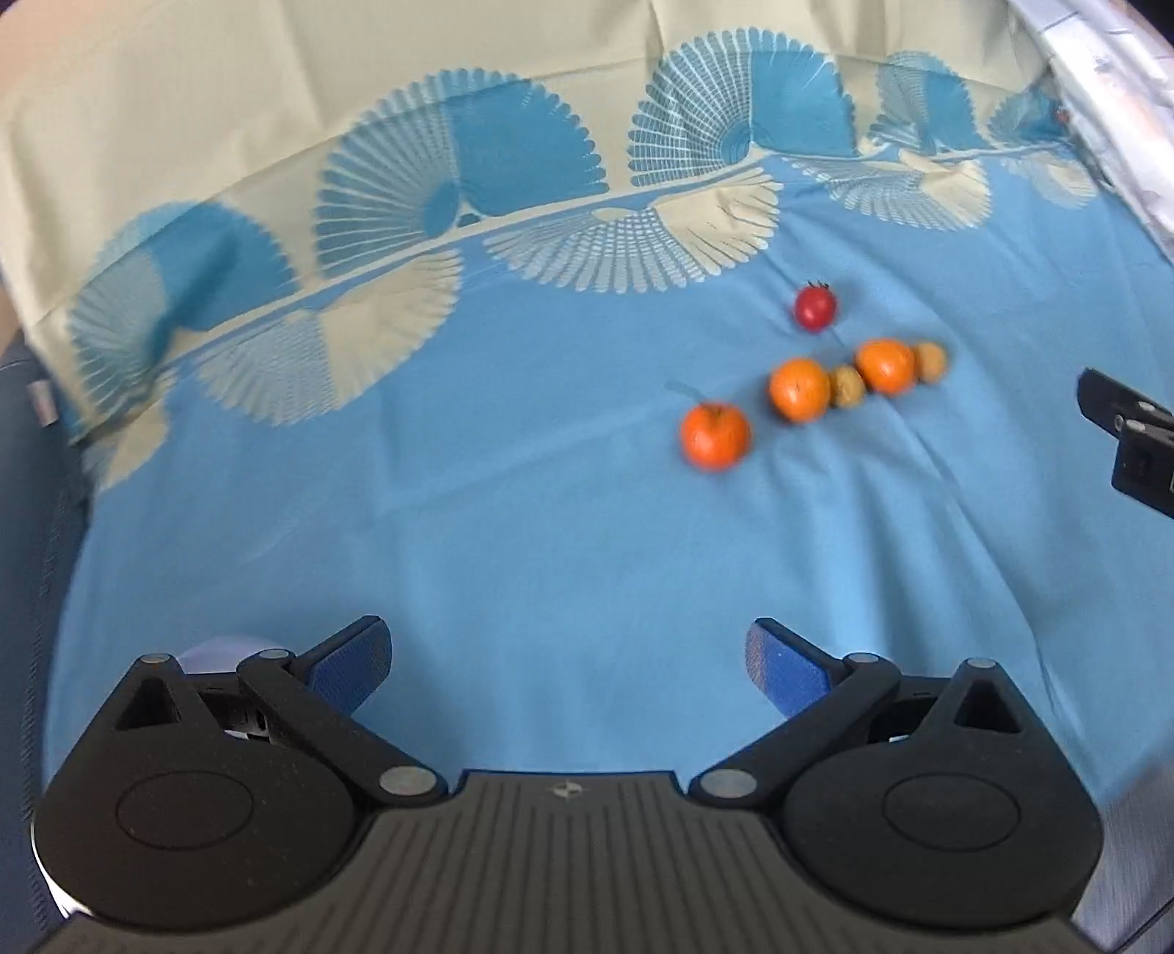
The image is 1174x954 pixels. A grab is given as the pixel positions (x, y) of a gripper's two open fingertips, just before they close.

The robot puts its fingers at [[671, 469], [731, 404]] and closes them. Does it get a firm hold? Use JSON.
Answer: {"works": true}

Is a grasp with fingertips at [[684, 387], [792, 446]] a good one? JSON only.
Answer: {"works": false, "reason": "slips"}

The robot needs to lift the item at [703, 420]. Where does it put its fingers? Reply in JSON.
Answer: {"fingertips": [[650, 427], [781, 455]]}

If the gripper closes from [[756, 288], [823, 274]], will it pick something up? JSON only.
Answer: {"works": false, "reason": "misses"}

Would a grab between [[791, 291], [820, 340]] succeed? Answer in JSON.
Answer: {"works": true}

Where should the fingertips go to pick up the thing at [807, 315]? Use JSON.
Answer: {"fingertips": [[779, 305], [850, 322]]}

